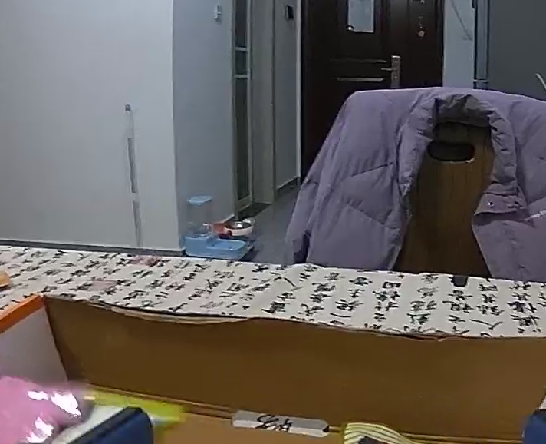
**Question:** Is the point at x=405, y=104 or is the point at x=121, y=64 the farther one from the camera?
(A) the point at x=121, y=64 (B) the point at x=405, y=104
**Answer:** (A) the point at x=121, y=64

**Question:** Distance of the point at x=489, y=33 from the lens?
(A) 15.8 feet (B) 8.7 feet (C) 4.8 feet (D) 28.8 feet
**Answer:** (B) 8.7 feet

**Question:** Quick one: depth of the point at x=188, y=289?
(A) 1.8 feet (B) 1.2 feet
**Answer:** (A) 1.8 feet

